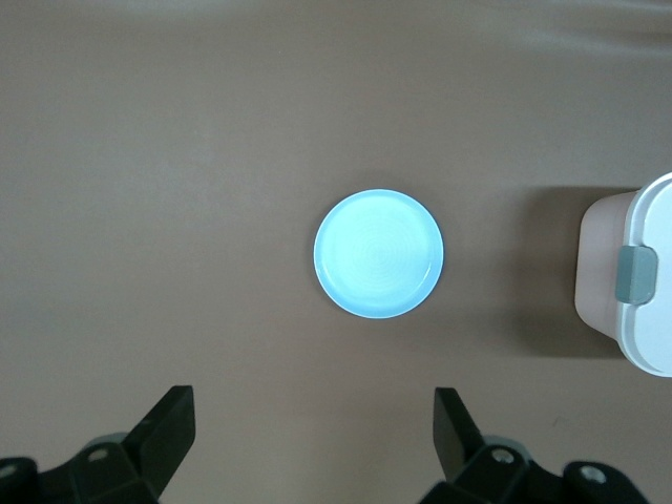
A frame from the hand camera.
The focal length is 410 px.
Set the gripper width for the blue plate: how wide is it? Reply in plain English.
The blue plate has a width of 18.8cm.
Please tell me whether the box or the blue plate is farther from the camera. Reply in plain English.
For the box versus the blue plate, the deeper object is the blue plate.
